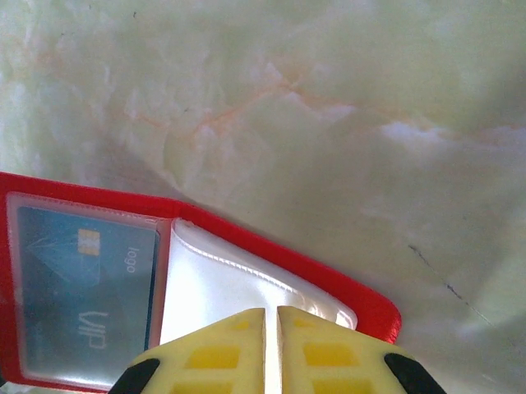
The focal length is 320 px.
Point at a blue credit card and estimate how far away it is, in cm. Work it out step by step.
Position in the image: (88, 267)
Endpoints: (22, 291), (150, 306)
Size in the image = √((150 - 22)² + (306 - 291)²) = 129 px
Physical size ≈ 5.6 cm
Depth = focal length × physical size / size in the image = 320 × 5.6 / 129 = 13.9 cm
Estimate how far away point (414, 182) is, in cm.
8.3
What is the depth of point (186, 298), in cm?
12.3
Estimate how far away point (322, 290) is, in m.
0.099
